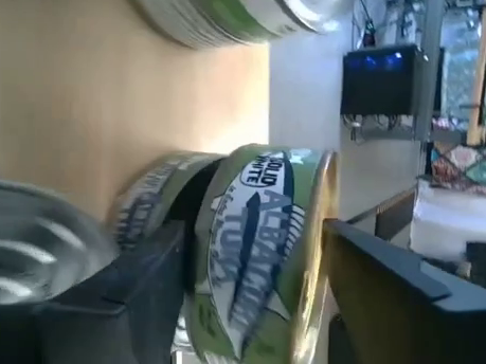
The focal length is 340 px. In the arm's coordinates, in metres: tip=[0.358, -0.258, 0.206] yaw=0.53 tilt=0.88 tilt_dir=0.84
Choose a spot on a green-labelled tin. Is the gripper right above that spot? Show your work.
Green-labelled tin: at (253, 259)
Where the gripper would land: (139, 203)
Error right in the picture ≈ -0.018 m (measured in the arm's xy plane; from this camera angle, the point appears right of the landing spot)
Error up in the picture ≈ -0.001 m
Picture right, in the arm's axes = (cos(yaw), sin(yaw)) = (cos(0.53), sin(0.53)) = (0.863, 0.506)
Picture up, in the arm's axes = (-sin(yaw), cos(yaw)) = (-0.506, 0.863)
Move = error right * picture right + error up * picture up = -0.018 * (0.863, 0.506) + (-0.001) * (-0.506, 0.863) = (-0.015, -0.010) m
New position = tip + move = (0.358, -0.258) + (-0.015, -0.010) = (0.343, -0.268) m
Length of the move = sqrt((-0.015)^2 + (-0.010)^2) = 0.018 m
Lined up (within 0.02 m)? 0.018 < 0.02, so yes
